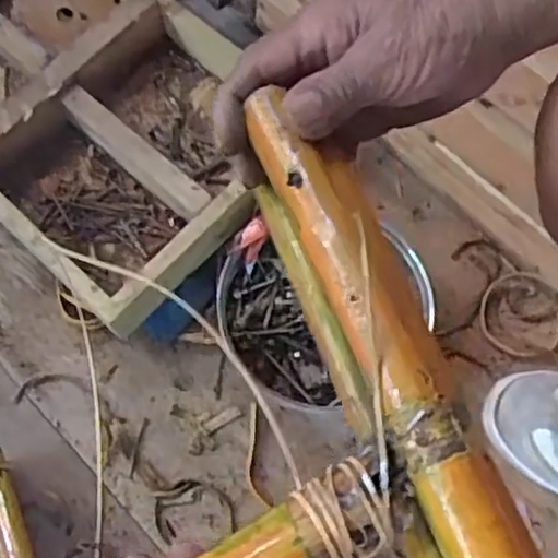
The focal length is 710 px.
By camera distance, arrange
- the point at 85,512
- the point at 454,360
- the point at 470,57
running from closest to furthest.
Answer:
the point at 470,57
the point at 85,512
the point at 454,360

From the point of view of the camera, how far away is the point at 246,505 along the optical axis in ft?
1.930

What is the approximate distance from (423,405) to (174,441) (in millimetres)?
388

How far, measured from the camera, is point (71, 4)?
68.2 cm

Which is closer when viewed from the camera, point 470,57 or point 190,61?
point 470,57

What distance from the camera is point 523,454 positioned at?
1.881ft

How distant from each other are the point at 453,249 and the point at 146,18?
347 mm

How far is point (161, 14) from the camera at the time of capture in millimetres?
645

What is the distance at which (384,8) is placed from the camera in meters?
0.290

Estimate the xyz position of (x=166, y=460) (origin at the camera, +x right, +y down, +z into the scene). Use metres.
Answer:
(-0.094, 0.151, 0.586)

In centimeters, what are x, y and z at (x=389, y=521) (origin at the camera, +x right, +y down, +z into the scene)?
(3.7, 8.2, 24.3)

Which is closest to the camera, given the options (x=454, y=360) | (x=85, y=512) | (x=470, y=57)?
(x=470, y=57)

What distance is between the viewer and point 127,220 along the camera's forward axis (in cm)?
61.3

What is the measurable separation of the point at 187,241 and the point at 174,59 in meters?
0.213

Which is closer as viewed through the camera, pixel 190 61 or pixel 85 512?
pixel 85 512

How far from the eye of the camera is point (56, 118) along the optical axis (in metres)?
0.614

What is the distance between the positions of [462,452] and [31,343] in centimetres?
46.7

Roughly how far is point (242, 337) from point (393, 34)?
0.355 m

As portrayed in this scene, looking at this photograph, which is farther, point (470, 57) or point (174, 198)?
point (174, 198)

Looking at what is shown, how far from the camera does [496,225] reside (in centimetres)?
62.5

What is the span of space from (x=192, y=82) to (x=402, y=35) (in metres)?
0.409

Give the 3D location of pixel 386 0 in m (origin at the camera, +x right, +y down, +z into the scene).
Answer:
(0.043, -0.113, 0.292)

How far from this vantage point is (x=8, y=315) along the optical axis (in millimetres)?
615
